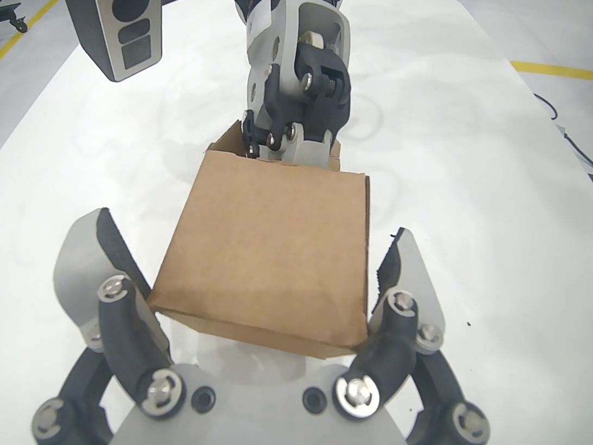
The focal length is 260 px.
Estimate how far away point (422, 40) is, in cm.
35.2
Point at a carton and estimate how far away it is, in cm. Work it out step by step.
Pixel: (267, 245)
Opposite edges: (170, 243), (367, 252)
Size in the image = √((367 - 170)² + (252 - 243)²) = 197 px
True size ≈ 7.9 cm
Depth = focal length · true size / size in the image = 260 · 7.9 / 197 = 10.4 cm
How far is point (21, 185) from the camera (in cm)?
22.0
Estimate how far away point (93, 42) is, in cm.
11.7
